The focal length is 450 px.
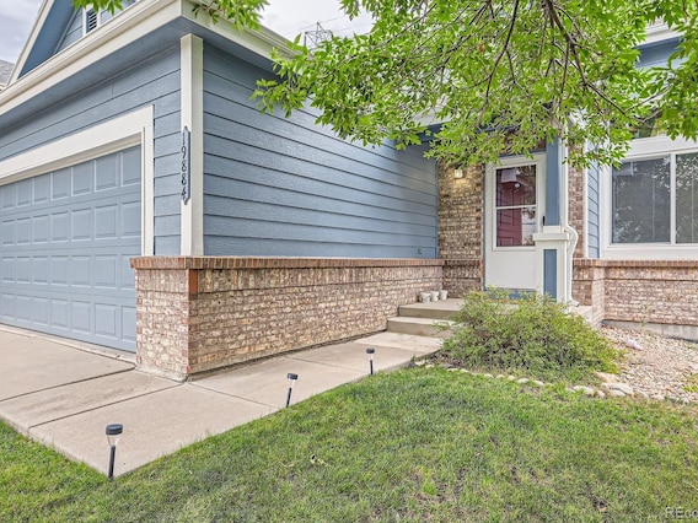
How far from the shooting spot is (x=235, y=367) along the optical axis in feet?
14.1

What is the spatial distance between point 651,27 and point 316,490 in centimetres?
775

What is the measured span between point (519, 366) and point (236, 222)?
10.2 ft

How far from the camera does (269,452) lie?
8.21 feet

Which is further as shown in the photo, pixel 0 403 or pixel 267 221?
pixel 267 221

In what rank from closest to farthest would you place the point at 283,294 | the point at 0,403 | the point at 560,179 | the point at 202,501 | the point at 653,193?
the point at 202,501 < the point at 0,403 < the point at 283,294 < the point at 560,179 < the point at 653,193

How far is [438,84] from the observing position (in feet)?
11.5

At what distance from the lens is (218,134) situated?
4.28 meters

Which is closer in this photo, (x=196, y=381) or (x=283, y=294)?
(x=196, y=381)

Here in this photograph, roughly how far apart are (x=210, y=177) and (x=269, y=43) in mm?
1501

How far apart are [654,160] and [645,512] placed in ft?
21.7

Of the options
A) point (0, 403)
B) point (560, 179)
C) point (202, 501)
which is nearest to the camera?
point (202, 501)

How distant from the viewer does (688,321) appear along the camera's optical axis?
648cm

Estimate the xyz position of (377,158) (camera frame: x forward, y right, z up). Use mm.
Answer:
(6705, 434, 1542)

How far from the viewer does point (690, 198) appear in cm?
671

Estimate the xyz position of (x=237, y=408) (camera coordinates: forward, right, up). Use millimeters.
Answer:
(3212, -799, -1055)

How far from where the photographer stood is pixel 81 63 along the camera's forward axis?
4680mm

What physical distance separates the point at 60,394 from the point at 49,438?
0.95m

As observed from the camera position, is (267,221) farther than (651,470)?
Yes

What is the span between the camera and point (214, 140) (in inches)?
167

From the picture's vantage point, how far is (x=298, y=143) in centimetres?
523

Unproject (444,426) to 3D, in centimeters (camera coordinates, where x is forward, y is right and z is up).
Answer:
(286, 61, -106)

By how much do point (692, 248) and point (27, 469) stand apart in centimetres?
816
